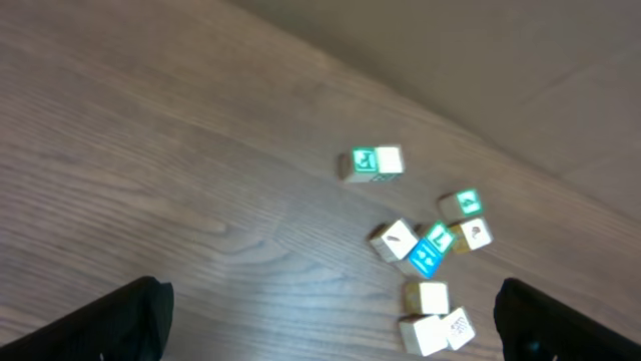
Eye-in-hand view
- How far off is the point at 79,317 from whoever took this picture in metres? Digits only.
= 0.071
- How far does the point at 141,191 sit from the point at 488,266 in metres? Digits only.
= 0.396
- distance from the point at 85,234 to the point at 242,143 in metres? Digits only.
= 0.164
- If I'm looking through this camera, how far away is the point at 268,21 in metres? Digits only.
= 0.420
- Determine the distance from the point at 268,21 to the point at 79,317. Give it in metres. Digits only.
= 0.422
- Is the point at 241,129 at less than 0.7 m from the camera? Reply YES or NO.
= YES
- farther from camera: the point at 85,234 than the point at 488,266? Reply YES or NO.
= NO
